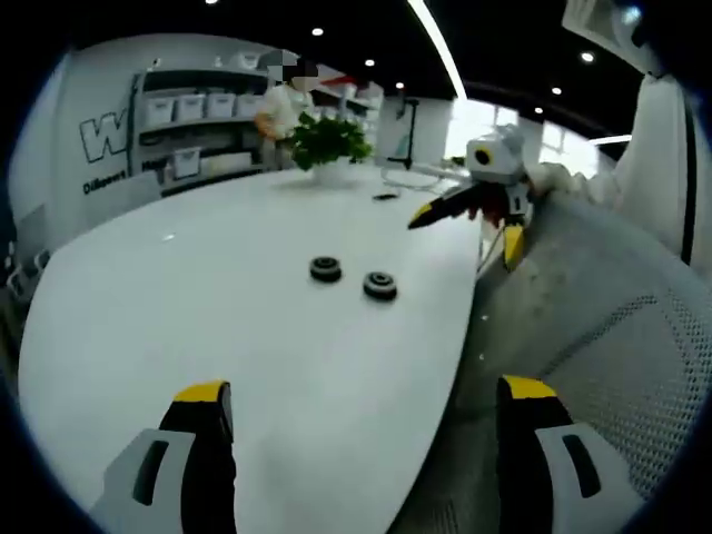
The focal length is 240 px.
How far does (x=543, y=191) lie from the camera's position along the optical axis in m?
0.274

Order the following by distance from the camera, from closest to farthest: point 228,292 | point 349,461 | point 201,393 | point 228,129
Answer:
point 201,393 → point 349,461 → point 228,292 → point 228,129

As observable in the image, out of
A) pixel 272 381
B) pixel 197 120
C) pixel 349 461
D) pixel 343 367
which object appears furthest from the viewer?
pixel 197 120

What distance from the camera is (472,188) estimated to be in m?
0.303

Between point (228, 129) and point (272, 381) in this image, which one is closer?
point (272, 381)

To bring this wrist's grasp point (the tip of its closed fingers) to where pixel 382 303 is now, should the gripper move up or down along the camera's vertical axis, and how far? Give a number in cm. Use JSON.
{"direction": "up", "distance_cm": 2.5}

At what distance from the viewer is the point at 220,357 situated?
0.600 feet

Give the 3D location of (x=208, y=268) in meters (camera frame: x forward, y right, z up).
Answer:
(0.308, -0.231, 0.010)

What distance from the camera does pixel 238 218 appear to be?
0.507 meters

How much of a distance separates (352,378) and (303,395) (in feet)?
0.143

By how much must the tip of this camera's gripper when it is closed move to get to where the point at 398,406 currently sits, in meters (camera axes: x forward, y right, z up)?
(0.051, 0.026, -0.045)

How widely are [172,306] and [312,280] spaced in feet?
0.625

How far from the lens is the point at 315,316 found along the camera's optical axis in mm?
250

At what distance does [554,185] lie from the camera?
0.265 metres

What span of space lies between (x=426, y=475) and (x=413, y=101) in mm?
2472

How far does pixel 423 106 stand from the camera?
436.4 cm

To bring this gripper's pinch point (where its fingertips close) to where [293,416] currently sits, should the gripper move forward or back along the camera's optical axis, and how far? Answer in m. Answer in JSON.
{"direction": "forward", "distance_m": 0.034}

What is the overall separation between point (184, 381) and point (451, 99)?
19.702 ft

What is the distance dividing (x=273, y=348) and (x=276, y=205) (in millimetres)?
519

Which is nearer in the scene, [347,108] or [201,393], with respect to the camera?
[201,393]

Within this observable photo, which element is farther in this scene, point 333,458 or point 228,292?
point 228,292

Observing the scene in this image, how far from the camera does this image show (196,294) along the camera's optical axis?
0.833 ft

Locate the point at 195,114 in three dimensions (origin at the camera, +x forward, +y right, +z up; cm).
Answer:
(135.8, -147.8, 143.3)

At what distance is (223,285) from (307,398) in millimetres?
198

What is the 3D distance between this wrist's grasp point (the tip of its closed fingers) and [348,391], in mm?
71

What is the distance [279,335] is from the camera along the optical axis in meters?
0.220

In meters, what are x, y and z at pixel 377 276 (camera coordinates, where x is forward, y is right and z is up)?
(0.294, 0.020, -0.001)
